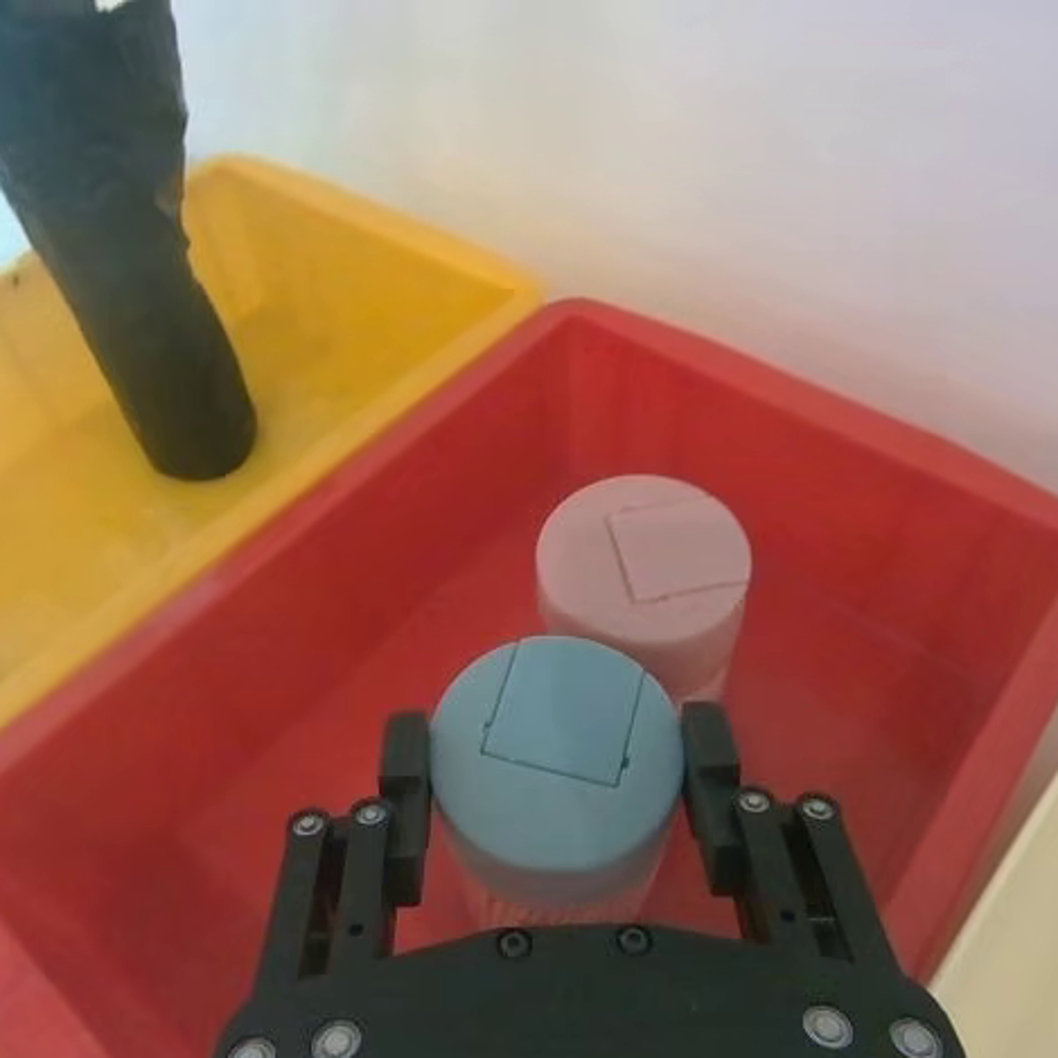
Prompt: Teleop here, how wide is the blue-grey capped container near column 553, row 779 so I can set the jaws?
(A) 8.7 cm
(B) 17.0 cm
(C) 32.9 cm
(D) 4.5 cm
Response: (D)

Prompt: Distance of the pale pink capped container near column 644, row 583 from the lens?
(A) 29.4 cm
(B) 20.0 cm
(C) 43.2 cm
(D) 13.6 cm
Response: (B)

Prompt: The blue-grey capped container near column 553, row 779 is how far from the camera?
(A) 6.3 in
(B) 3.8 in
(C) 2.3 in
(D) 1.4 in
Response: (A)

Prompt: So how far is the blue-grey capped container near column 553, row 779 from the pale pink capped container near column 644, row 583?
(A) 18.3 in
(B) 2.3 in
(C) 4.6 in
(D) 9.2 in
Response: (B)

